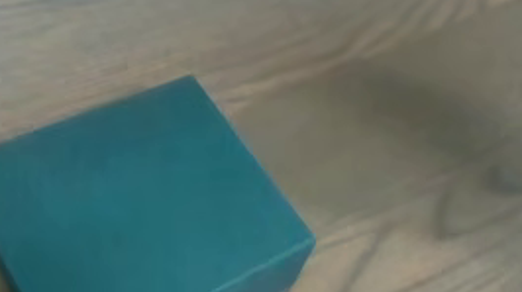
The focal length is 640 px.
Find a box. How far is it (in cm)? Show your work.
Location: (146, 236)
Opposite edges: (13, 285), (252, 159)
Size in pixels = √((252 - 13)² + (285 - 159)²) = 270 px
True size ≈ 19.9 cm
Distance from the camera = focal length × true size / size in pixels = 640 × 19.9 / 270 = 47.2 cm
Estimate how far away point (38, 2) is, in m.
0.66
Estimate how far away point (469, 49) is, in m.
0.76
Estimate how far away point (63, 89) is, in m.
0.61
